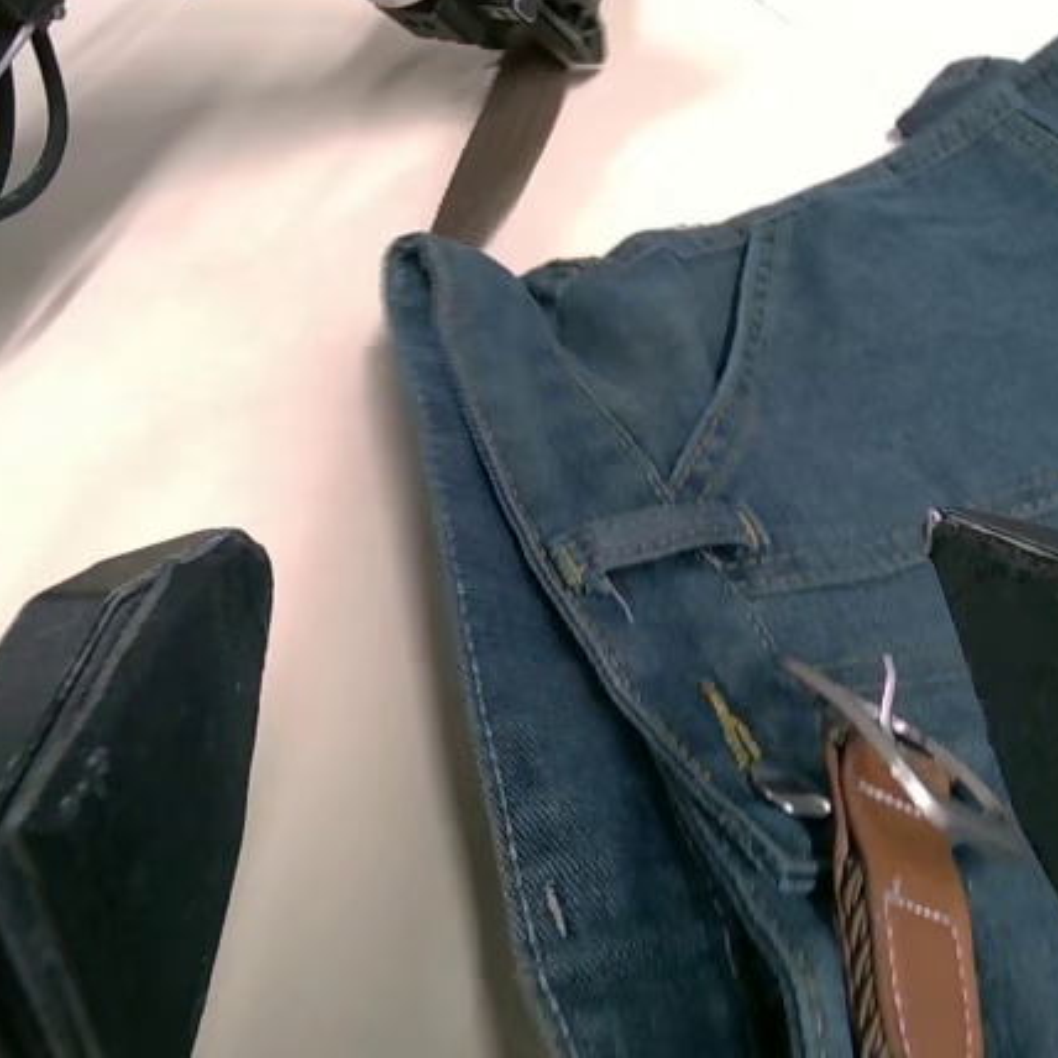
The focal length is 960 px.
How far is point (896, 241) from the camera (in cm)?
30.7
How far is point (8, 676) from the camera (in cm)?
6.4
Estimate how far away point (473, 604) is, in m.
0.195
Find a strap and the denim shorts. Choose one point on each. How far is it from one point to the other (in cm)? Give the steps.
Strap: pixel (908, 940), depth ≈ 14.3 cm
Denim shorts: pixel (1049, 315), depth ≈ 27.7 cm
Gap in the image plane ≈ 14.7 cm
Depth gap = 27.7 - 14.3 = 13.4 cm
Distance = sqrt(gap in the image plane^2 + depth gap^2) = sqrt(14.7^2 + 13.4^2) = 19.9 cm
